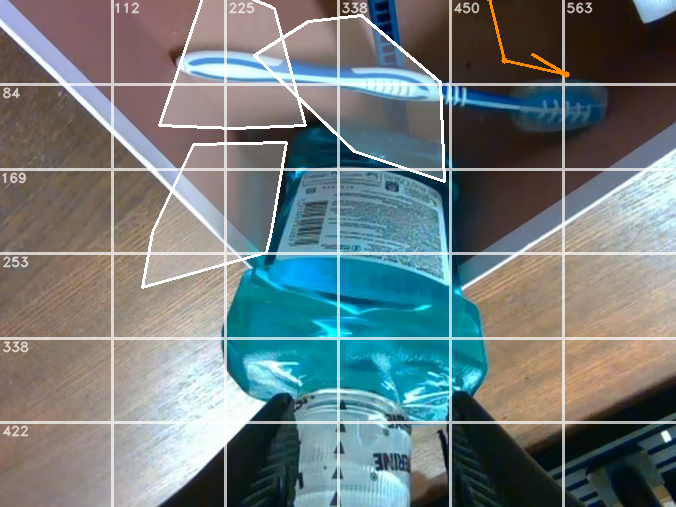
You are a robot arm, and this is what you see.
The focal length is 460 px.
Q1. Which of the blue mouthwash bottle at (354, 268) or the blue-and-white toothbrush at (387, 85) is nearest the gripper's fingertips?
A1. The blue mouthwash bottle.

